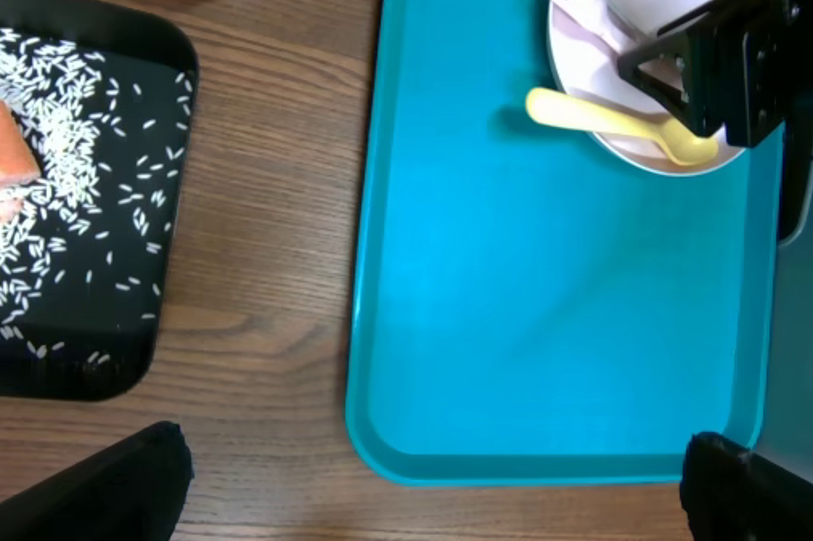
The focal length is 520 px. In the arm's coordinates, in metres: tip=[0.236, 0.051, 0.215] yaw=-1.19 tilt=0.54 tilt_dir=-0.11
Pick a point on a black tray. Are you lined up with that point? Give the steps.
Black tray: pixel (87, 315)
Where the gripper would land: (333, 325)
Offset right in the image ≈ -0.129 m
Offset up in the image ≈ 0.009 m
Image right, in the arm's axes = (cos(yaw), sin(yaw)) = (cos(-1.19), sin(-1.19)) = (0.372, -0.928)
Image up, in the arm's axes = (-sin(yaw), cos(yaw)) = (0.928, 0.372)
Move = offset right × image right + offset up × image up = -0.129 × (0.372, -0.928) + 0.009 × (0.928, 0.372) = (-0.040, 0.123) m
Goal = tip + move = (0.236, 0.051) + (-0.040, 0.123) = (0.196, 0.174) m
Length of the move = √((-0.040)² + 0.123²) = 0.129 m
Lined up (within 0.02 m)? 0.129 ≥ 0.02, so no
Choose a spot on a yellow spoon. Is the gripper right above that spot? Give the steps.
Yellow spoon: pixel (561, 111)
Where the gripper would land: (333, 325)
Offset right in the image ≈ 0.129 m
Offset up in the image ≈ 0.129 m
Image right, in the arm's axes = (cos(yaw), sin(yaw)) = (cos(-1.19), sin(-1.19)) = (0.372, -0.928)
Image up, in the arm's axes = (-sin(yaw), cos(yaw)) = (0.928, 0.372)
Move = offset right × image right + offset up × image up = 0.129 × (0.372, -0.928) + 0.129 × (0.928, 0.372) = (0.168, -0.072) m
Goal = tip + move = (0.236, 0.051) + (0.168, -0.072) = (0.404, -0.021) m
Length of the move = √(0.168² + (-0.072)²) = 0.183 m
Lined up (within 0.02 m)? 0.183 ≥ 0.02, so no
